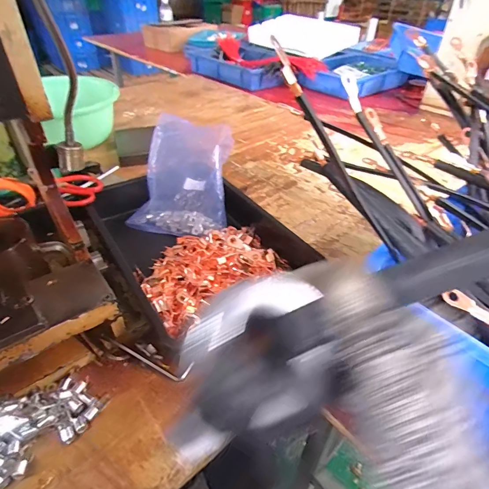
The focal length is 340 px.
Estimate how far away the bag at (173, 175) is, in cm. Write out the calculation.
Opposite edges: (195, 124), (174, 236)
Physical size ≈ 20.9 cm
Size in pixels = √((195 - 174)² + (236 - 124)²) = 114 px
Distance from the camera = focal length · physical size / size in pixels = 340 · 20.9 / 114 = 62.3 cm
